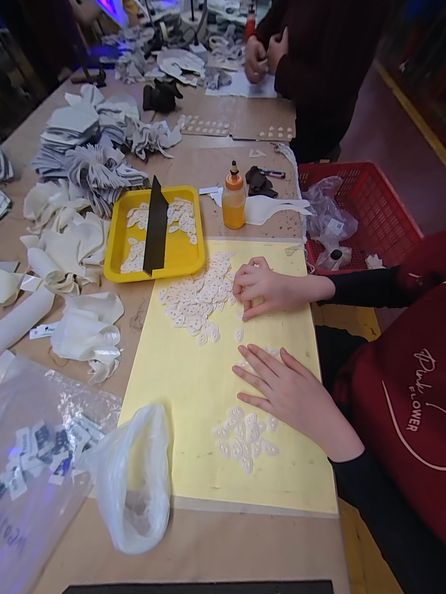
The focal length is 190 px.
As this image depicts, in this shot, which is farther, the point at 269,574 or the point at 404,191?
the point at 404,191

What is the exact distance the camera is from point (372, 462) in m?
0.262

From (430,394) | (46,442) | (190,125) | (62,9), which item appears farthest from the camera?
(62,9)

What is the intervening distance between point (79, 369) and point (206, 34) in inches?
70.52

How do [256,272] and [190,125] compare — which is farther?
[190,125]

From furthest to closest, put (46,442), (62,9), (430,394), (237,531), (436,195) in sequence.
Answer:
1. (436,195)
2. (62,9)
3. (46,442)
4. (237,531)
5. (430,394)

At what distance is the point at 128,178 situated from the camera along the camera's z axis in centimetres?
46.8

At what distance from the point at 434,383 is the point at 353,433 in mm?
111

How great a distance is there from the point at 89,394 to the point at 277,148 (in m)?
0.748

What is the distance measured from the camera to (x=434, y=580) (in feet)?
0.667

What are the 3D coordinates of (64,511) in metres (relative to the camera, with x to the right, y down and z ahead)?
(-0.208, 0.281, 0.254)

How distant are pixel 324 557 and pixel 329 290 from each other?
13.57 inches

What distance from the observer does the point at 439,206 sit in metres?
1.501

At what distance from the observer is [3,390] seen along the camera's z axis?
1.013 feet

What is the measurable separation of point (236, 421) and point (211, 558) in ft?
0.481

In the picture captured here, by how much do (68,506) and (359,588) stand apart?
1070mm

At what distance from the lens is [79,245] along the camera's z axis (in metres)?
0.433

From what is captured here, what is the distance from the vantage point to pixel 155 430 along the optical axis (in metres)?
0.276

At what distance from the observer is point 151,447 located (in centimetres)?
26.9

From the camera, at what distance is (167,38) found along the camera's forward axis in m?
1.108

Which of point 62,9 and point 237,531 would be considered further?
point 62,9

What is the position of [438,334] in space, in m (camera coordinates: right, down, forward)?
(0.264, 0.045, 0.237)

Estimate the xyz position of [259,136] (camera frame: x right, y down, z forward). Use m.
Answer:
(0.126, -0.558, 0.676)
